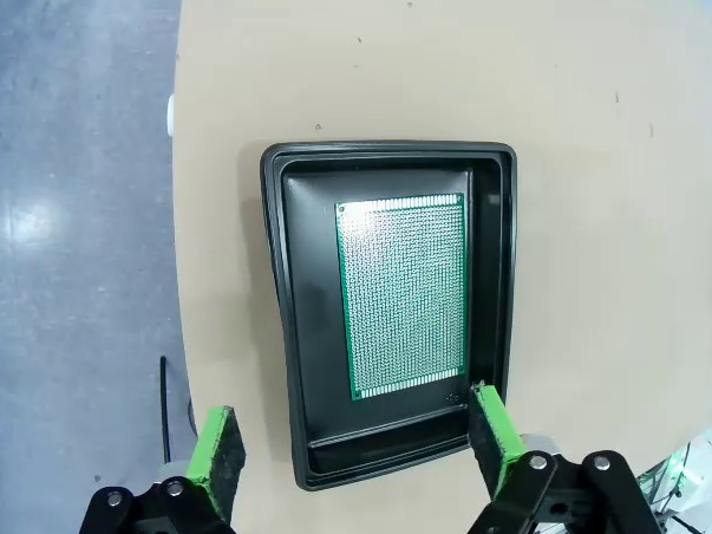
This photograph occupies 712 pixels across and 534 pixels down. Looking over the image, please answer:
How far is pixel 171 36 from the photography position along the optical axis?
854 millimetres

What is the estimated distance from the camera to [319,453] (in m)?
0.245

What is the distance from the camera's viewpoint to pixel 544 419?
31.7cm

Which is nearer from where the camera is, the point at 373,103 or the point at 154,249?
the point at 373,103

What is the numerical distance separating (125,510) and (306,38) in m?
0.223

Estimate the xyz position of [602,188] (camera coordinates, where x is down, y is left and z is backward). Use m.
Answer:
(-0.063, -0.192, -0.290)

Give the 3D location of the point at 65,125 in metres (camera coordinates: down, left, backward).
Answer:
(-0.345, 0.702, -0.818)

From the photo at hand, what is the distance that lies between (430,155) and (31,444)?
4.481 ft

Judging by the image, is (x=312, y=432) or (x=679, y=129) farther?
(x=679, y=129)

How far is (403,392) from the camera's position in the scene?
26.5 centimetres

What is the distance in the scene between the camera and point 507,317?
242mm

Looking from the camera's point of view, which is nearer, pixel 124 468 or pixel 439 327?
pixel 439 327

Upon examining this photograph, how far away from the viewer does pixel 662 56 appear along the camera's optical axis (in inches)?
11.58

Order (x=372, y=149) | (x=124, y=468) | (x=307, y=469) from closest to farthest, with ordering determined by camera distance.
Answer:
(x=372, y=149)
(x=307, y=469)
(x=124, y=468)

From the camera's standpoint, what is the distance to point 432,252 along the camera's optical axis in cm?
25.2

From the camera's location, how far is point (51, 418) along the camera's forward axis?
934mm

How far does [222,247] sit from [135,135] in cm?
86.5

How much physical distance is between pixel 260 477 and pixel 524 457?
0.662ft

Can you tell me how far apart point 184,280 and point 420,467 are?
0.681 ft

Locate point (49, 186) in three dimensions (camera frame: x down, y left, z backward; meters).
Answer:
(-0.202, 0.750, -0.834)

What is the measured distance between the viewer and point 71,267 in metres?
0.893

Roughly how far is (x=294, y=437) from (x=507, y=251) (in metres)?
0.159

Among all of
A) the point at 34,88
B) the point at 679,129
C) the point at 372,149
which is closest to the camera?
the point at 372,149
